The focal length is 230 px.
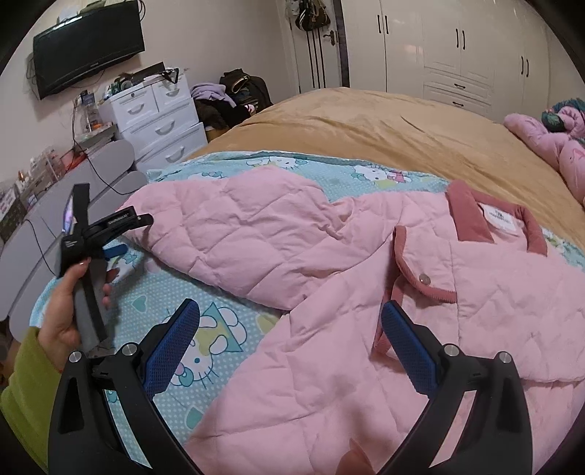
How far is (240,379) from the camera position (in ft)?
0.54

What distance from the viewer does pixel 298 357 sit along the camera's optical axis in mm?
173

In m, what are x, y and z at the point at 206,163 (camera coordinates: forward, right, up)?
(0.515, -0.213, 0.196)

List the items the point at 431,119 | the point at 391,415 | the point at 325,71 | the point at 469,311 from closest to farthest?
the point at 391,415 → the point at 469,311 → the point at 431,119 → the point at 325,71

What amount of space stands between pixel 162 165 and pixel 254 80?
1234 millimetres

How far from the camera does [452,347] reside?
0.207 feet

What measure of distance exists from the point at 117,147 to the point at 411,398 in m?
1.29

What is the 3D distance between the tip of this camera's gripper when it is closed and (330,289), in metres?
0.09

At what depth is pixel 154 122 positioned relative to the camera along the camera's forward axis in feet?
3.25

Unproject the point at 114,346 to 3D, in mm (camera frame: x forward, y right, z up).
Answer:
(208, -240, -144)

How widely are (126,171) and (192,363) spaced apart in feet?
3.73

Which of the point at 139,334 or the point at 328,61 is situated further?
the point at 328,61

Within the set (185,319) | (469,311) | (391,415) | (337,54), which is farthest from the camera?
(337,54)

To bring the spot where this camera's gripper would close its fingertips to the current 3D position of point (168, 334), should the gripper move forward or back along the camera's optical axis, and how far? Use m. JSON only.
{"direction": "back", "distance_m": 0.050}

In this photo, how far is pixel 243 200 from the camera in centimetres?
27.9

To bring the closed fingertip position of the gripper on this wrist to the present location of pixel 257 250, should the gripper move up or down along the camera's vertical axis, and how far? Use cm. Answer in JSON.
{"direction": "up", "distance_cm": 2.6}

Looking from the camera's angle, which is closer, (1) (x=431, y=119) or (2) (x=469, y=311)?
(2) (x=469, y=311)

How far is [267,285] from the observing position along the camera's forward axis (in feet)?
0.75

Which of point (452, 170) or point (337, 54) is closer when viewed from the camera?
point (452, 170)

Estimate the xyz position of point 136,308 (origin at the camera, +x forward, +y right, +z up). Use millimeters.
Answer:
(252, -217, -95)

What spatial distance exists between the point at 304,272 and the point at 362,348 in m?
0.10

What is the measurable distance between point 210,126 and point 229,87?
61.5 centimetres

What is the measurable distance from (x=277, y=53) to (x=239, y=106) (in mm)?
1690

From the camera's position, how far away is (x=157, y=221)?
0.32 meters

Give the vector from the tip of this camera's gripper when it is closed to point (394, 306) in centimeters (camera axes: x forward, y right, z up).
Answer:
(-2.7, 5.2, 0.3)

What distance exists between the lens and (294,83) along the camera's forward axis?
8.626 ft

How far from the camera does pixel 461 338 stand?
0.14m
